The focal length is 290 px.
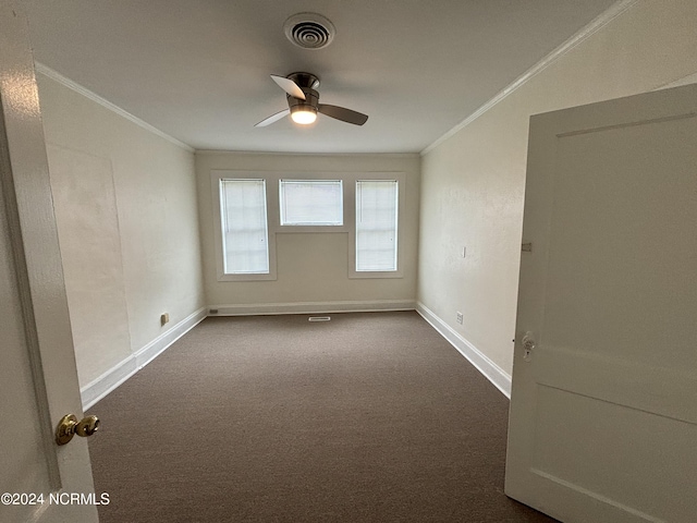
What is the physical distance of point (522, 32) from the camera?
164 centimetres

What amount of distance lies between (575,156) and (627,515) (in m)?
1.58

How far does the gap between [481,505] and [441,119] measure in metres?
3.18

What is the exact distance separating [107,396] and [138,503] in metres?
1.36

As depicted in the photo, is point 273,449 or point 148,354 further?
point 148,354

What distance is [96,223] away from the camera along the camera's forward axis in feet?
7.95

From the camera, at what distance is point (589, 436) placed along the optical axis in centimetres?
130

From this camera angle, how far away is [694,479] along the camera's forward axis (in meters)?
1.09

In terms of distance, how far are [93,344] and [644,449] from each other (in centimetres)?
355

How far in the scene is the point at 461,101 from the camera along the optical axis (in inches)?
102

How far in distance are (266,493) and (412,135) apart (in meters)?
3.71

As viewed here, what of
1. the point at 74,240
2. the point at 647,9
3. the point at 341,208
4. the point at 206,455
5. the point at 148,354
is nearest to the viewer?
the point at 647,9

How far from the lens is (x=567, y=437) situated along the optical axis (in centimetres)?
136

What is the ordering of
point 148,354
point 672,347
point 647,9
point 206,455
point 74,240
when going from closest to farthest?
point 672,347 → point 647,9 → point 206,455 → point 74,240 → point 148,354

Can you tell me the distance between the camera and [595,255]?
4.01ft

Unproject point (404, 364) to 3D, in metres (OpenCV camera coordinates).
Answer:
(0.59, 1.08, 3.00)

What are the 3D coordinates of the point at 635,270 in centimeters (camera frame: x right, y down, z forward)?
(115, 4, 114)

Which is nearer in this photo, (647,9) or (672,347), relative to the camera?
(672,347)

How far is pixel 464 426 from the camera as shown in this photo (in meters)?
2.07

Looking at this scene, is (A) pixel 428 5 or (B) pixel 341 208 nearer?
(A) pixel 428 5

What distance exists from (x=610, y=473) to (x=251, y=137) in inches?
164

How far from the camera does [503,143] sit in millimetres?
2434

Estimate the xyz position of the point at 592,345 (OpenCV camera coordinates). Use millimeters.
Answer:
(1082, 374, 1263)
